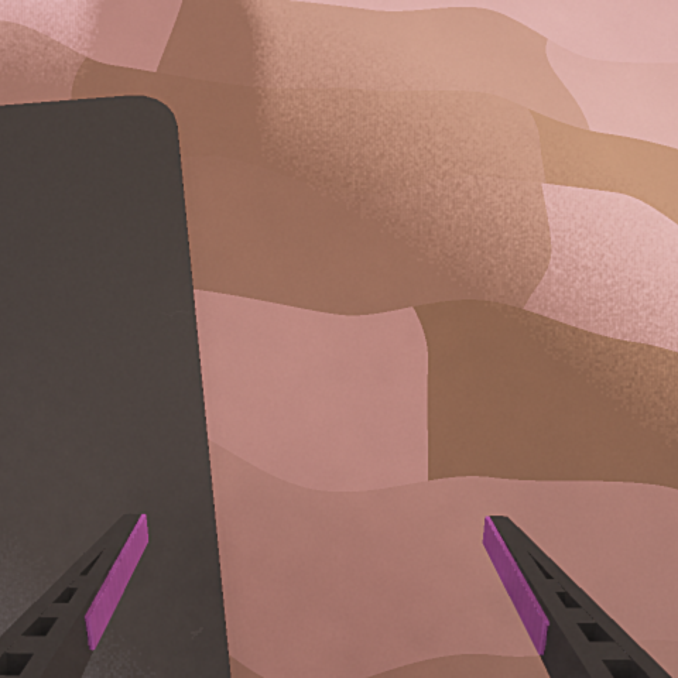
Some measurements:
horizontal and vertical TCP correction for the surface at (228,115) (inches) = 1.4 to the left / 4.2 up
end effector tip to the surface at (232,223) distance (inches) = 4.3
